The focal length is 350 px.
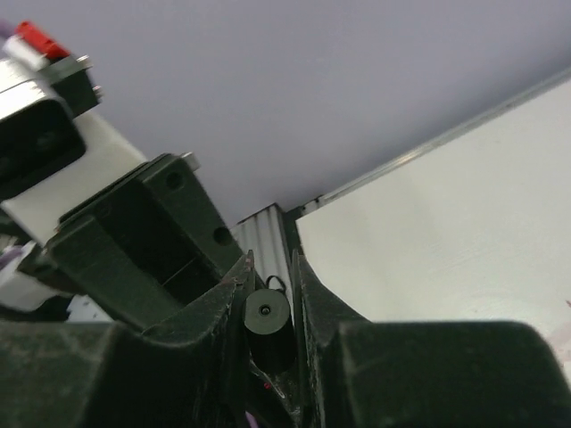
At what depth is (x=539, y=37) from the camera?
0.530 metres

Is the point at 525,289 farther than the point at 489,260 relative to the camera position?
No

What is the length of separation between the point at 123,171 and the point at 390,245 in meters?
0.426

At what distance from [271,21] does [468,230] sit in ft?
1.250

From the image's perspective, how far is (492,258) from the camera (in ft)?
1.425

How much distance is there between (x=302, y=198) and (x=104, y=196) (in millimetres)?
559

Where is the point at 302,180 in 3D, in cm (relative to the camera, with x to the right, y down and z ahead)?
(2.7, -6.7, 66.3)

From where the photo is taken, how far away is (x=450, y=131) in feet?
1.976

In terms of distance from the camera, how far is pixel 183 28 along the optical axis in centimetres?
44.2

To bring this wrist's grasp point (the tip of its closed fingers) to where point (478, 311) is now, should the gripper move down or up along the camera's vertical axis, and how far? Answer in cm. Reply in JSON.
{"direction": "down", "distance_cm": 9.3}

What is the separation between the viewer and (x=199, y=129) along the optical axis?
1.808ft

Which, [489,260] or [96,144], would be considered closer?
[96,144]

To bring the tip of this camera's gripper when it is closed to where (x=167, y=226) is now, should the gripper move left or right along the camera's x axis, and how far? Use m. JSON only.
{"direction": "left", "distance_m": 0.050}

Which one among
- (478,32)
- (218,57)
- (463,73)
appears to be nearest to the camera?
(218,57)

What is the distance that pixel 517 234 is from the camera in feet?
1.429

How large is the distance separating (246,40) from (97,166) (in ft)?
1.230

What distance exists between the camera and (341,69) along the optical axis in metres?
0.516

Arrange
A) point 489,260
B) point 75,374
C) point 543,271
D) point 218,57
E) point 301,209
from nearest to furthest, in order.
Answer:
point 75,374
point 543,271
point 489,260
point 218,57
point 301,209

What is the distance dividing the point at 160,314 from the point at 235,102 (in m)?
0.442

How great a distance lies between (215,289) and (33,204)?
0.099 meters

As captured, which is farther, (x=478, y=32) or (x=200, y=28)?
(x=478, y=32)

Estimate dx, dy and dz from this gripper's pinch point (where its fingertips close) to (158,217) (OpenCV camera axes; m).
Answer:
(-0.054, -0.019, 0.013)

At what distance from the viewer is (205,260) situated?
0.158 m

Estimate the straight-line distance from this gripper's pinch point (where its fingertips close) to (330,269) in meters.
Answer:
0.409

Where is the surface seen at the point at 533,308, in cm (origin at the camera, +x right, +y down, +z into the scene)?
(27.2, 10.2, 38.2)

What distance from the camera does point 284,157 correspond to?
0.617 metres

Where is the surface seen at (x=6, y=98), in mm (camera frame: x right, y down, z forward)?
(-94, -39, 115)
